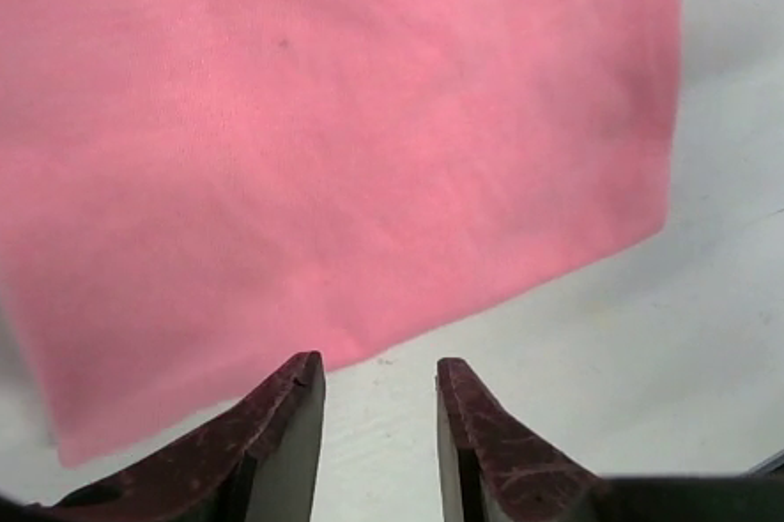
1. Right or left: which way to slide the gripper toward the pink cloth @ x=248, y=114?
Easy: left.
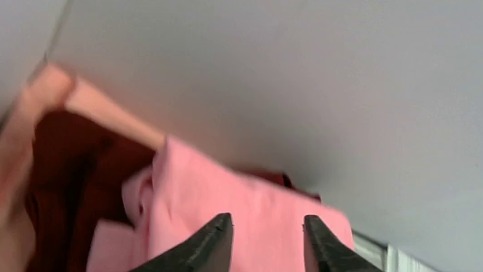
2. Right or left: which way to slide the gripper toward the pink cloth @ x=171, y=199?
Easy: left.
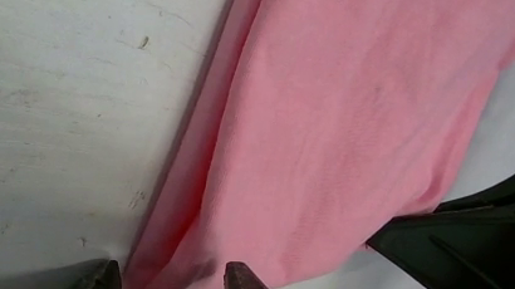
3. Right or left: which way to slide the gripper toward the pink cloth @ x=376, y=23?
Easy: right.
